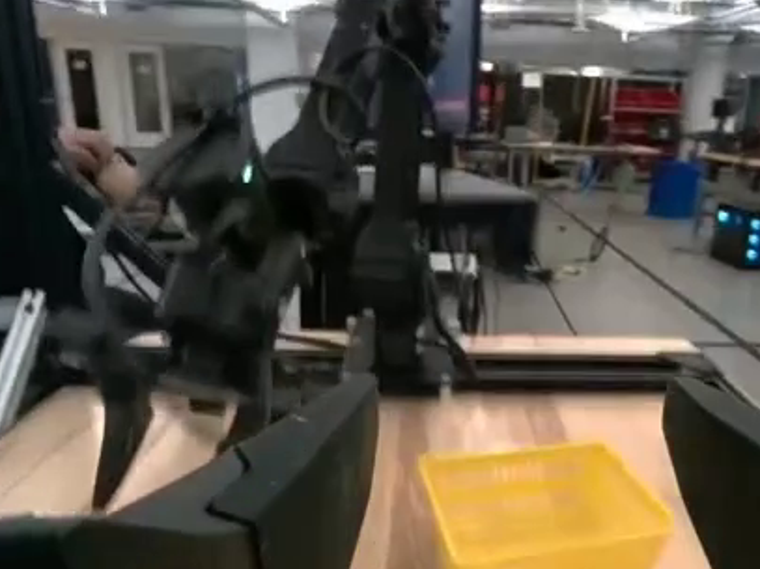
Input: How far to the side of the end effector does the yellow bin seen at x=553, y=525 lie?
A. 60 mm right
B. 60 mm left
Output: A.
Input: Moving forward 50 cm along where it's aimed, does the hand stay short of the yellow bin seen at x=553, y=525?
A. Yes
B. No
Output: B.
